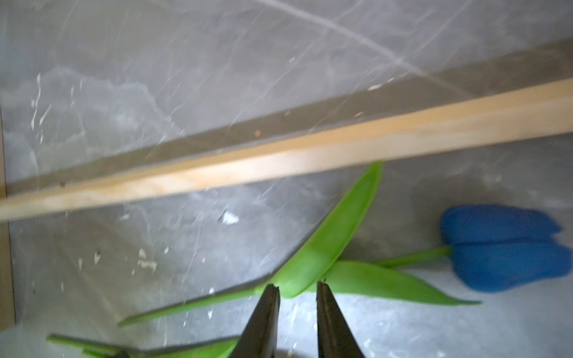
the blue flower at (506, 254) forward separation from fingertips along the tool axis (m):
0.008
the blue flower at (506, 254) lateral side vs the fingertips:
right
